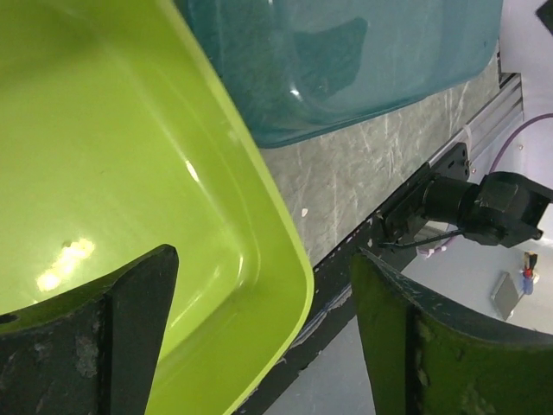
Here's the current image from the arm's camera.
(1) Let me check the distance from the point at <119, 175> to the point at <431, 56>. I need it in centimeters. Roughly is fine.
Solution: 30 centimeters
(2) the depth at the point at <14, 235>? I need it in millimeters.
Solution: 264 millimeters
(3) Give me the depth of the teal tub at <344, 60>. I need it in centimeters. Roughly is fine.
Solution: 29 centimeters
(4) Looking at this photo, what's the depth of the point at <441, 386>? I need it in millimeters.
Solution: 67 millimeters
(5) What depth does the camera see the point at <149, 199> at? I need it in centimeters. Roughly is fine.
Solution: 31 centimeters
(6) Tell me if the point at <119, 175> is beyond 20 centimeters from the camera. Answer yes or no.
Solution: yes
